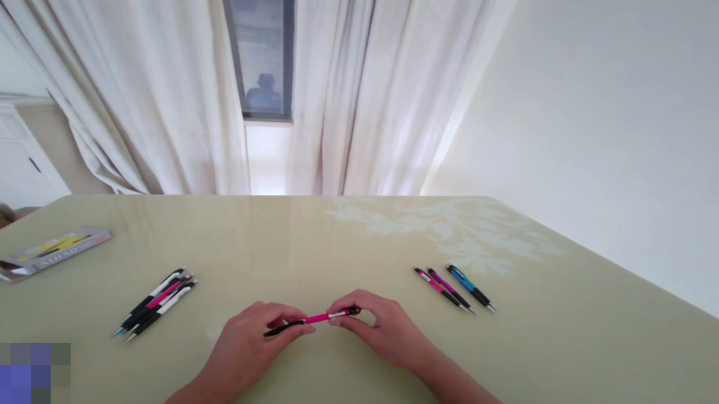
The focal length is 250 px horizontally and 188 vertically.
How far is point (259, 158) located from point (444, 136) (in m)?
1.179

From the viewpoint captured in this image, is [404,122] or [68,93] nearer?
[68,93]

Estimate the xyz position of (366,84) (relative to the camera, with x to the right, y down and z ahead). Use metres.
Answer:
(0.029, -0.780, 1.258)

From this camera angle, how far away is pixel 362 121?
1417 mm

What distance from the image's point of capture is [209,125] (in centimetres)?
114.2

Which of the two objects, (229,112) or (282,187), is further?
(282,187)

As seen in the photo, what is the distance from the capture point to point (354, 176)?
1655 millimetres

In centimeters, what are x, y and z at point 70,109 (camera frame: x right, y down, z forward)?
(-115.8, -49.2, 85.3)

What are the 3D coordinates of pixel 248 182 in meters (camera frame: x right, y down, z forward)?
(-0.724, -0.169, 1.527)

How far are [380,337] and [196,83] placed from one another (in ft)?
4.583

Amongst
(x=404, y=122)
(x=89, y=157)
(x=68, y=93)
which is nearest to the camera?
(x=68, y=93)

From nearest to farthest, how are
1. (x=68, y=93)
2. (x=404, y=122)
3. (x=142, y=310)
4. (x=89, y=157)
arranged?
(x=142, y=310) < (x=68, y=93) < (x=89, y=157) < (x=404, y=122)

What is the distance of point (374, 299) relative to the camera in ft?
1.071

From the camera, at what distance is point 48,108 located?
2.607 ft

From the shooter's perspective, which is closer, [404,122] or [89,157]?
[89,157]

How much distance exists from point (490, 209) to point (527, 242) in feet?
0.651

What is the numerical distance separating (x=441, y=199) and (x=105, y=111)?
147.7 centimetres

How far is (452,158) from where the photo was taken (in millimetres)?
1763

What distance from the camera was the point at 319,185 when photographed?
1.619 meters

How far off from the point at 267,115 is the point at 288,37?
50.0 cm

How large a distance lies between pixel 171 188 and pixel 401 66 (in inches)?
59.94

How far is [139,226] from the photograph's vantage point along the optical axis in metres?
1.359

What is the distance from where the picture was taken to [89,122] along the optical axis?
2.983 feet
